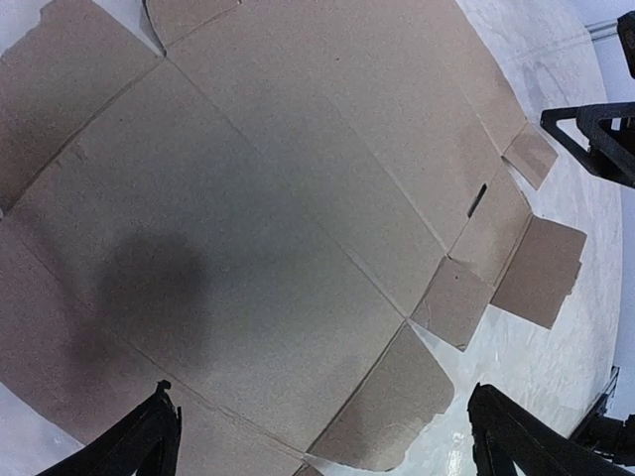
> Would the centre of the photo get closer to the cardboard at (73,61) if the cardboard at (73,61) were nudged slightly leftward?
no
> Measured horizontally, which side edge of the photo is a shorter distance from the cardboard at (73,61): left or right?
left
